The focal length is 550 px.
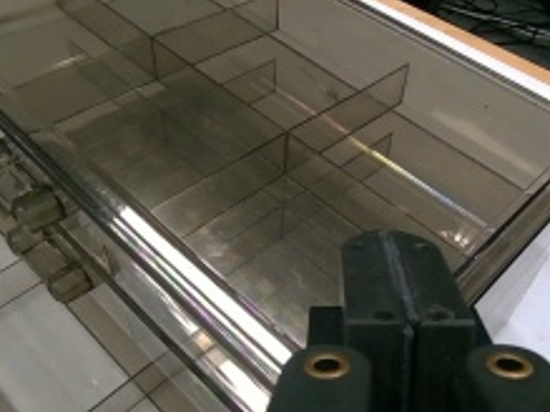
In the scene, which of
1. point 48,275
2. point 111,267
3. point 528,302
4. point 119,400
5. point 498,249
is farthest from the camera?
point 528,302

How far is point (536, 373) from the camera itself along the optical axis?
0.205ft

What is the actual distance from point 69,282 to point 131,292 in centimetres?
3.7

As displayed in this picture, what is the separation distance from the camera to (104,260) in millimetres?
154

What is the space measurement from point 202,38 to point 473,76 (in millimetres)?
111

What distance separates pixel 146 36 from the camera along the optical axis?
0.700 feet

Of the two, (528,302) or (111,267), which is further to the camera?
(528,302)

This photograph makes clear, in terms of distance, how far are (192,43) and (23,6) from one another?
0.069 meters

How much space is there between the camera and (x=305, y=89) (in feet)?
0.830

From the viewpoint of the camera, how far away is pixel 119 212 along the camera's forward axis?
129 mm

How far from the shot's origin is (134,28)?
21.7 cm

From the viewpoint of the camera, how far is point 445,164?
0.696 feet

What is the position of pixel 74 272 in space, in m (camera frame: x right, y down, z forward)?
(-0.062, 0.021, 0.178)

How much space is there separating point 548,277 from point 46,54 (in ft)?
0.801

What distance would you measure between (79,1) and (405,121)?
0.464ft

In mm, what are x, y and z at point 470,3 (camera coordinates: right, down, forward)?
(679, -699, 1859)

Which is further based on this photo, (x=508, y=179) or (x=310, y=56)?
(x=310, y=56)

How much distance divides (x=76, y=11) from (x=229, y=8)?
0.206 feet

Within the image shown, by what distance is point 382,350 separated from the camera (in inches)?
2.90

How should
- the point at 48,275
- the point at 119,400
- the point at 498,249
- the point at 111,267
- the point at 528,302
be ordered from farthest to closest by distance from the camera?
1. the point at 528,302
2. the point at 119,400
3. the point at 48,275
4. the point at 111,267
5. the point at 498,249

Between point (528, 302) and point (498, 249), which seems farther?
point (528, 302)

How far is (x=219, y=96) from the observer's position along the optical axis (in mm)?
245

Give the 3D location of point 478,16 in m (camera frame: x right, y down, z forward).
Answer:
(0.685, -0.637, 1.801)
